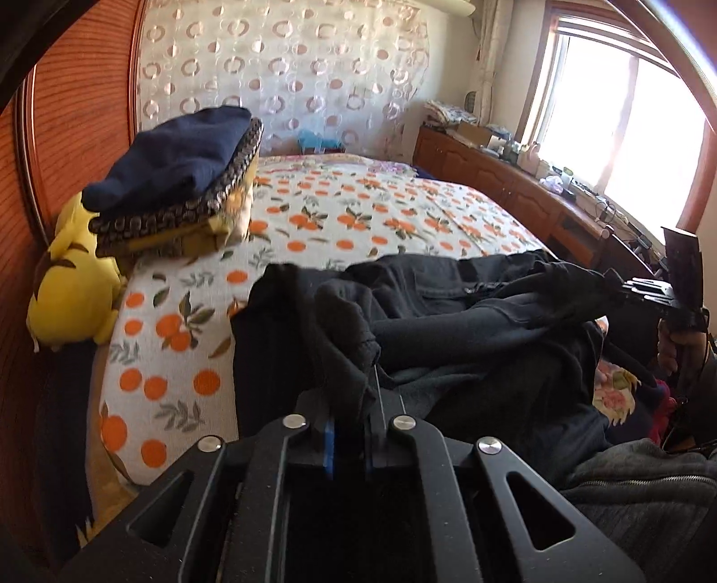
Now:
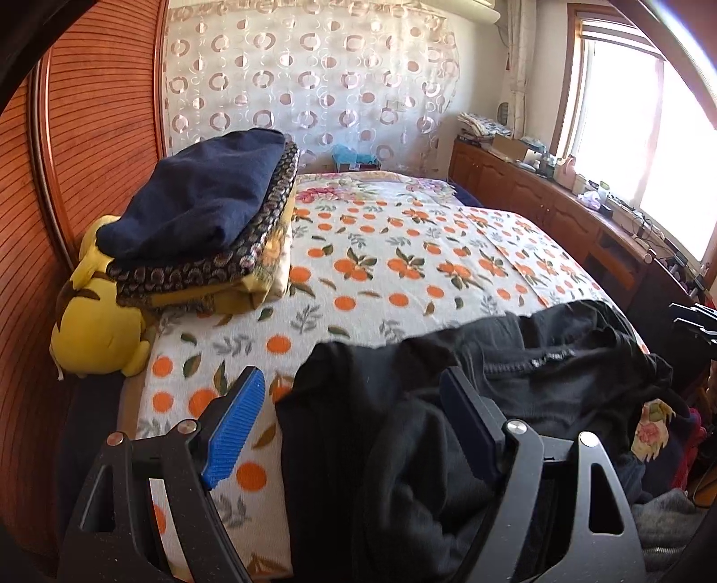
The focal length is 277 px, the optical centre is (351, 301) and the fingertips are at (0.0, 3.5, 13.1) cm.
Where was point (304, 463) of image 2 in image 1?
[253, 365]
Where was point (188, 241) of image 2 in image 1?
[164, 188]
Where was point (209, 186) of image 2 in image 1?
[182, 150]
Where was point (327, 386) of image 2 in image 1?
[278, 302]
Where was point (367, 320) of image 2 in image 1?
[315, 258]
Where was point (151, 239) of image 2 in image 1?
[132, 191]
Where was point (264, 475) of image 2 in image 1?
[218, 380]
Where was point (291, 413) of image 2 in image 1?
[244, 326]
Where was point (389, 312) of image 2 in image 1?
[335, 253]
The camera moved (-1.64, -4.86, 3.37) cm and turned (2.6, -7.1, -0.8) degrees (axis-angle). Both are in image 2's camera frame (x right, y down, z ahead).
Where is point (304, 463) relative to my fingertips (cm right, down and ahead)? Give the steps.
Same point in image 1: (253, 365)
Lens distortion: too large to triangulate
Depth: about 14.4 cm
Right of the camera: about -2.8 cm
Down from the camera: about 9.8 cm
From the fingertips = (right, down, depth) - fingertips = (-2.8, 9.8, 14.4) - (0.0, 3.5, 13.1) = (-2.8, 6.3, 1.3) cm
Between the fingers? no
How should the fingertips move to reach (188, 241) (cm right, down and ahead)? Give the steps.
Same point in image 1: (164, 188)
Lens distortion: too large to triangulate
Depth: about 18.7 cm
Right of the camera: about -12.9 cm
Down from the camera: about -4.7 cm
From the fingertips = (right, down, depth) - fingertips = (-12.9, -4.7, 18.7) - (0.0, 3.5, 13.1) = (-12.9, -8.2, 5.6) cm
Between the fingers? no
